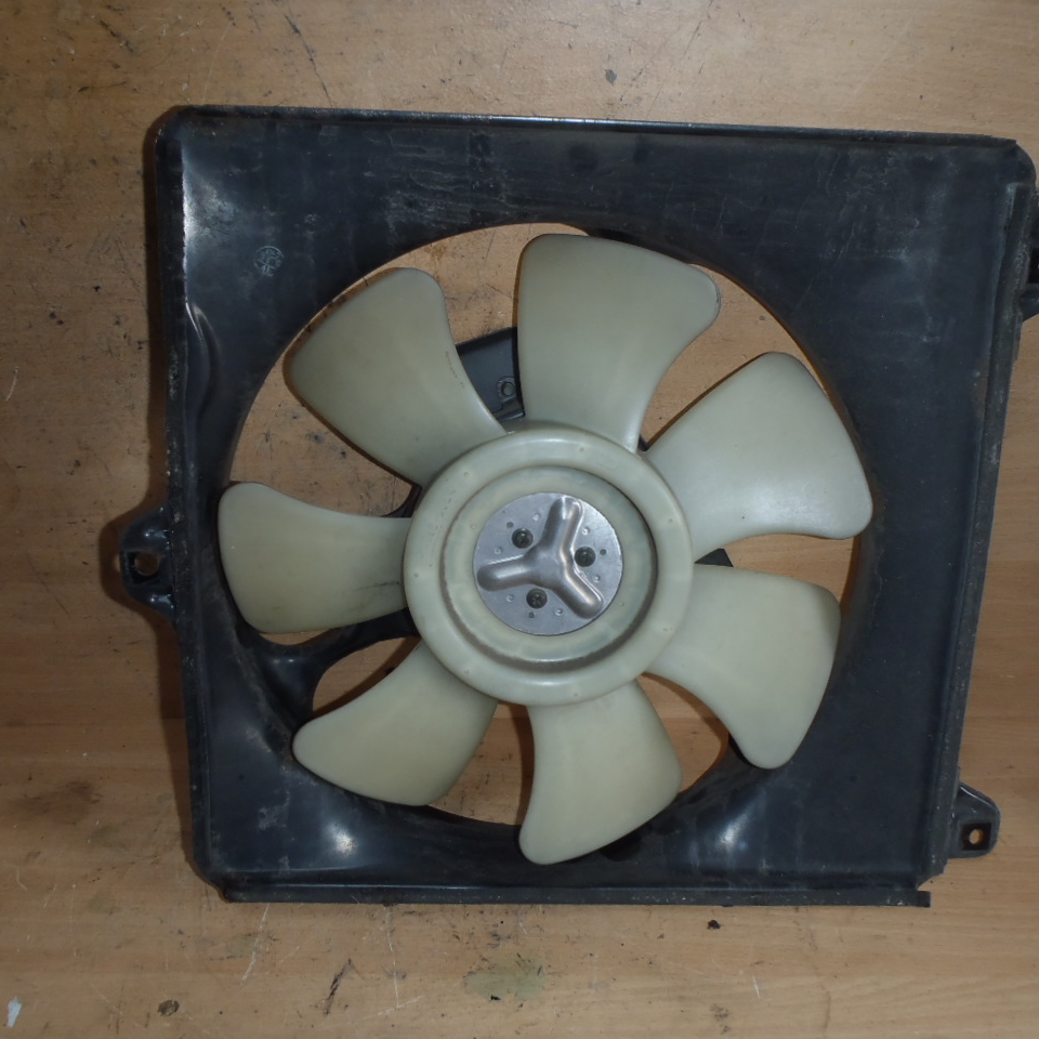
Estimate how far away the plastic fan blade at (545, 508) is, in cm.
56.7
